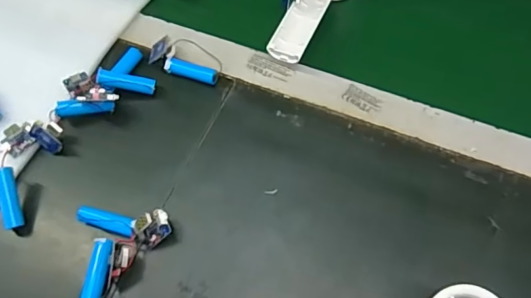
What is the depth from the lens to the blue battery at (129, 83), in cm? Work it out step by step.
Edge pixels: (95, 77), (155, 89)
True size across the view ≈ 5.6 cm
Size in the image = √((155 − 95)² + (89 − 77)²) = 61 px
Focal length ≈ 470 px
Depth = focal length × true size ÷ size in the image = 470 × 5.6 ÷ 61 = 43.1 cm
